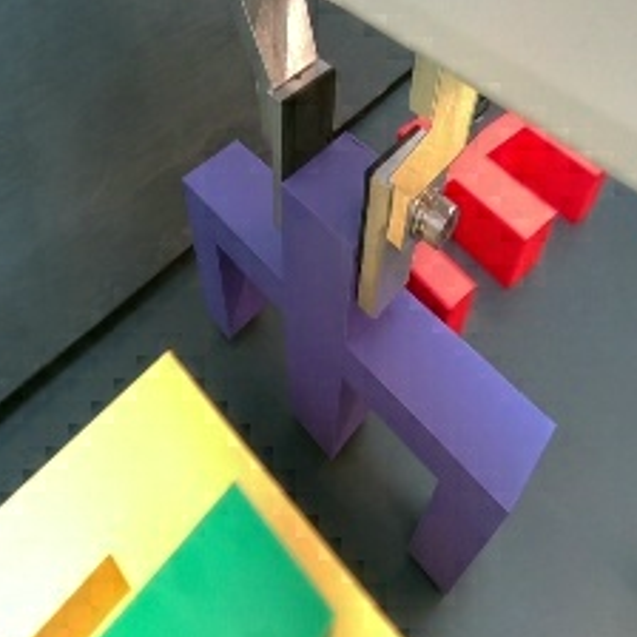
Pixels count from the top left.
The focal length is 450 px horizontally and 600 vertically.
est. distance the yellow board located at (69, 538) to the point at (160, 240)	149 mm.
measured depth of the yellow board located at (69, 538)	136 mm.
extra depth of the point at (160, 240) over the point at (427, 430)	109 mm.
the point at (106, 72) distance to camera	242 mm.
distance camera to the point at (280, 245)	185 mm.
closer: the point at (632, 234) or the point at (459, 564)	The point at (459, 564).
